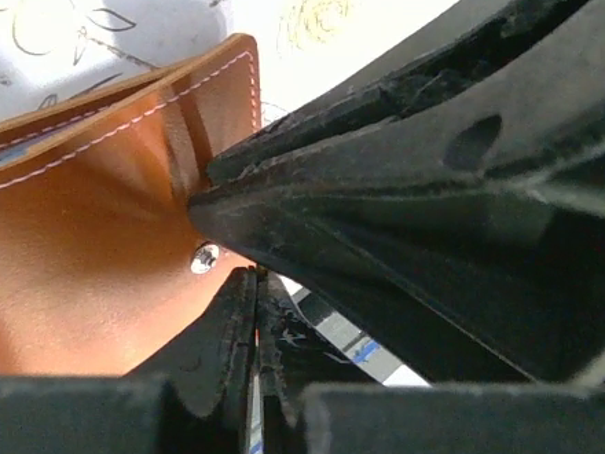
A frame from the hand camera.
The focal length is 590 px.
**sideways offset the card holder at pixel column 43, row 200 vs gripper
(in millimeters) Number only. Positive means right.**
-37

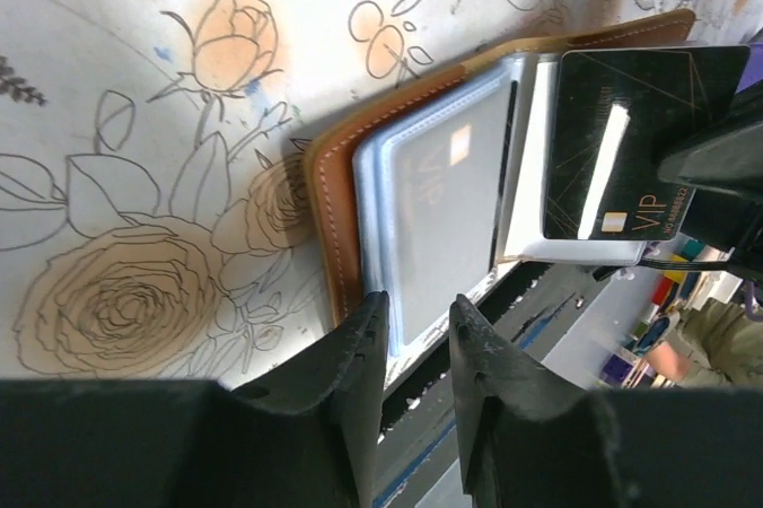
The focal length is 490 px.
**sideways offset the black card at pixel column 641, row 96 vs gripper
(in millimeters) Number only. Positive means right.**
73

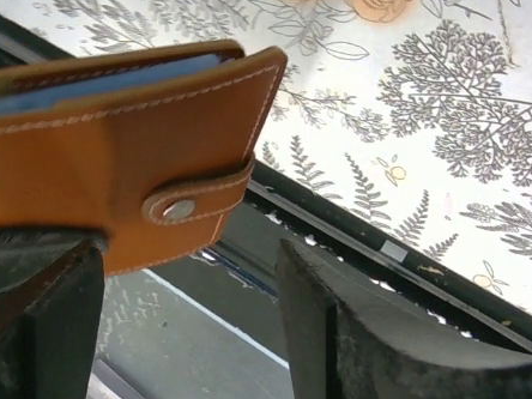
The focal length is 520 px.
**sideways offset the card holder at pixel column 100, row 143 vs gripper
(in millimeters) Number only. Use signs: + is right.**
-20

